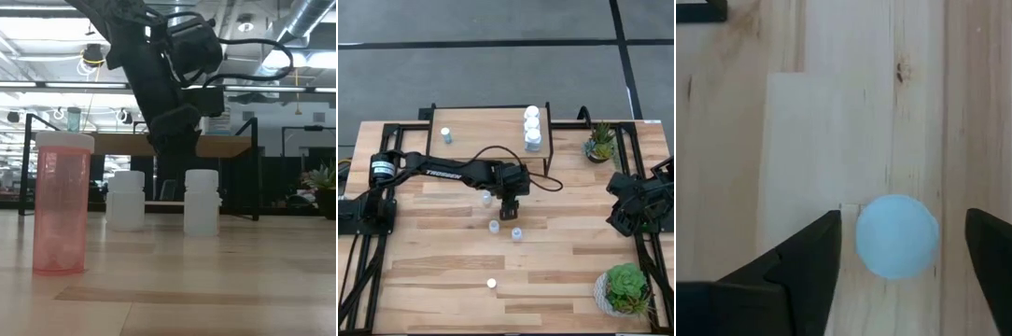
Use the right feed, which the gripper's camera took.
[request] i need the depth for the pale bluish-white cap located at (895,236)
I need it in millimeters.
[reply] The camera is 94 mm from the pale bluish-white cap located at (895,236).
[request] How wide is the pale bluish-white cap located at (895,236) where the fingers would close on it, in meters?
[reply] I'd put it at 0.026 m.
